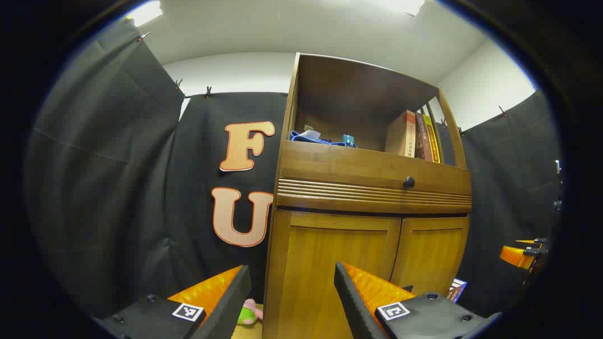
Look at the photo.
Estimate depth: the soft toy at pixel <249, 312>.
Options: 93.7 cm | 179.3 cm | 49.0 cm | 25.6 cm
49.0 cm
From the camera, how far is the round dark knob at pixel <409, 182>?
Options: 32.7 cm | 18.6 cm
32.7 cm
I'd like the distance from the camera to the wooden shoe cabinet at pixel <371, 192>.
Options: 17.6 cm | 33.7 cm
33.7 cm
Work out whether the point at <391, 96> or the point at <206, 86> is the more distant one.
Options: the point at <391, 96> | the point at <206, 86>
the point at <206, 86>
